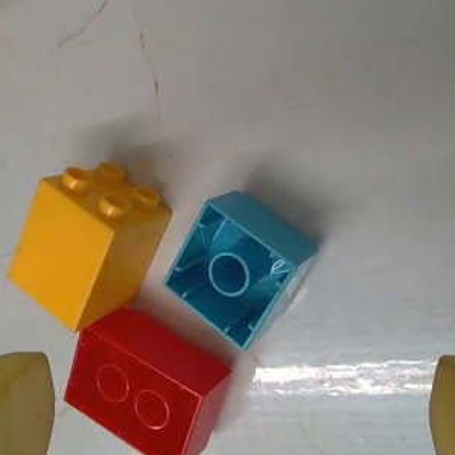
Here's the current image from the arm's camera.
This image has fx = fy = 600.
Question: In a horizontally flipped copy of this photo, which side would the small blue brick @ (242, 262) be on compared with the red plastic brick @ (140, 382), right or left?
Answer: left

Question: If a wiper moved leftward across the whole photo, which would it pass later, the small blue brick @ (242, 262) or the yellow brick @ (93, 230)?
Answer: the yellow brick

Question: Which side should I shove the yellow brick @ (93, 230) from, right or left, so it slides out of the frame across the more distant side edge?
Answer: left

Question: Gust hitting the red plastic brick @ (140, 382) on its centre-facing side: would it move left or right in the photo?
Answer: left

